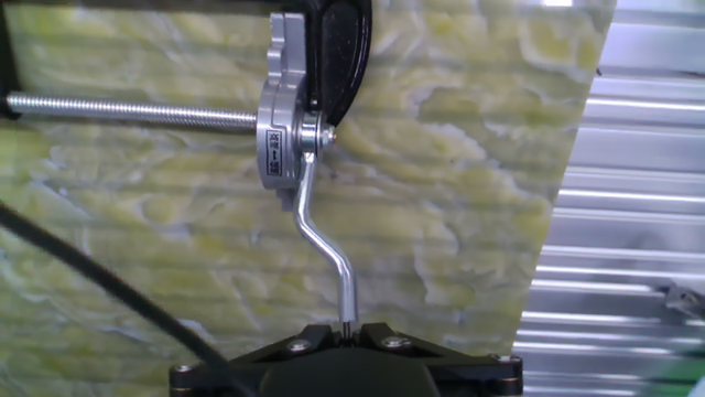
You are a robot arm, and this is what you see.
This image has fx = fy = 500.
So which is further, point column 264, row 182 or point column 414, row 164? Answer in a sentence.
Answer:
Point column 414, row 164 is further away.
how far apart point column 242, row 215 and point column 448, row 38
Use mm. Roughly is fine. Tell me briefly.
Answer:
~220 millimeters
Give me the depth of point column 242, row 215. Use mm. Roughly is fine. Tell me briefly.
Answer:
425 millimeters from the camera.
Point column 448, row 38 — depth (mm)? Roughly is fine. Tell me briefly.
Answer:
351 millimeters.
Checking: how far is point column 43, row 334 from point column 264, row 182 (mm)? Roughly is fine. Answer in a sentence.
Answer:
I get 345 millimeters.
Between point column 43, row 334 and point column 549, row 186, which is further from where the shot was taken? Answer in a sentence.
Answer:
I'd go with point column 43, row 334.
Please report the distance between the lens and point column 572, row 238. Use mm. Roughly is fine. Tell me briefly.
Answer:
Roughly 433 millimeters from the viewpoint.
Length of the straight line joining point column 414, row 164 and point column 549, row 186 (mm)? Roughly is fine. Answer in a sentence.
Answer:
It's about 111 millimeters.
